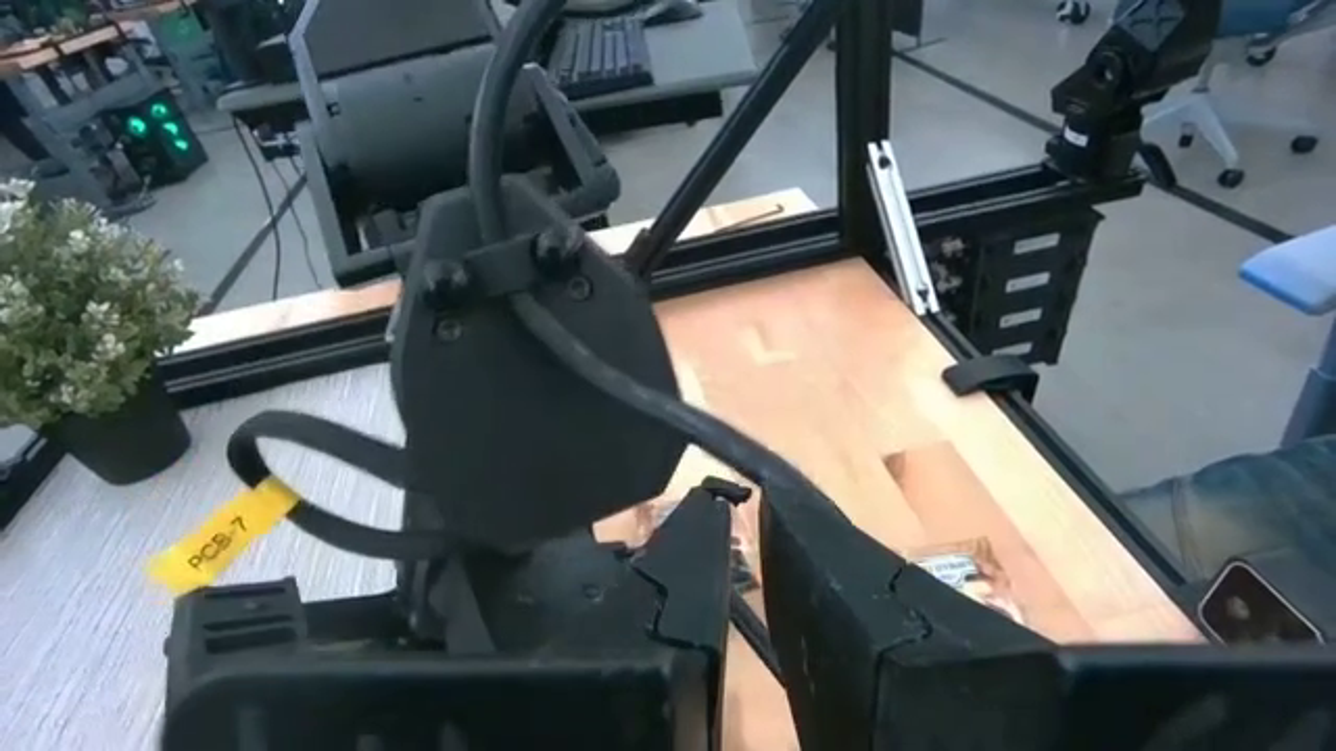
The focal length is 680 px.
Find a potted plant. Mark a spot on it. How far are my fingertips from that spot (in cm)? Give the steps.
Where the fingertips would meet: pixel (736, 499), depth ≈ 11.0 cm
Potted plant: pixel (99, 301), depth ≈ 43.2 cm
Ahead = object depth - fingertip depth = 43.2 - 11.0 = 32.2 cm
Right of the fingertips ≈ -38.2 cm
Down from the fingertips ≈ -7.1 cm
Distance = sqrt(ahead^2 + right^2 + down^2) = sqrt(32.2^2 + (-38.2)^2 + (-7.1)^2) = 50.5 cm
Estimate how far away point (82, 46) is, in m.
3.794
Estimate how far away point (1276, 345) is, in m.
1.571
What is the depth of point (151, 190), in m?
3.778
